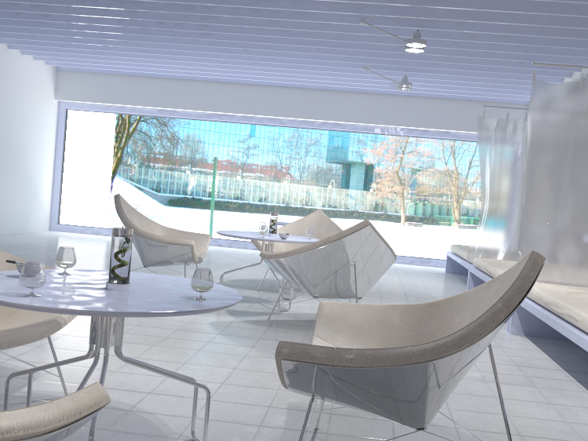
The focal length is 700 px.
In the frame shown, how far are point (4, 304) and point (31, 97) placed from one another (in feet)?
29.1

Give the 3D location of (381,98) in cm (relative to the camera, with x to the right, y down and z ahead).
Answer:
(128, -177, 1009)

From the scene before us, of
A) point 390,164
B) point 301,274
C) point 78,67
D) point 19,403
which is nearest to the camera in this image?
point 19,403

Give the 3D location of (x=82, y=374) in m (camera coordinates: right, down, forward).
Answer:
(-0.93, 0.68, 3.07)

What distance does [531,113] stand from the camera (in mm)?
5013

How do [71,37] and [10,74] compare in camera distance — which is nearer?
[71,37]

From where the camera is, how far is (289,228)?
666 centimetres

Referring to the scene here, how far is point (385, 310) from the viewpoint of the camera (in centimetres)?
262

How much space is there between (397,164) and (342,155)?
950 millimetres

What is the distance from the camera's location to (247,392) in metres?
3.00

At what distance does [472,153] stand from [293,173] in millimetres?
3072

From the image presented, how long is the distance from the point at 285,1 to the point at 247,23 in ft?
2.73

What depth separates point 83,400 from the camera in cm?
127

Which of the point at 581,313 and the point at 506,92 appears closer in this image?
the point at 581,313

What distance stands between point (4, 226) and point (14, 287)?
8136 mm

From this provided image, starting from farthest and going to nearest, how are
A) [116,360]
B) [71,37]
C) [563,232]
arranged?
[71,37]
[563,232]
[116,360]

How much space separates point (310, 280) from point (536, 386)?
1.55 meters

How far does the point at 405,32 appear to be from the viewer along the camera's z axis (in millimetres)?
6566

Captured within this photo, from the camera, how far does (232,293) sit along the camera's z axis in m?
2.24

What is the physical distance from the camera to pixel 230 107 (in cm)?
1035

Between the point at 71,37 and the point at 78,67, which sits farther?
the point at 78,67

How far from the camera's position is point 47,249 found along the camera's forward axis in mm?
8139

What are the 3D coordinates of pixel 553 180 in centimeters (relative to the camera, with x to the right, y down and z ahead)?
(189, -29, 502)
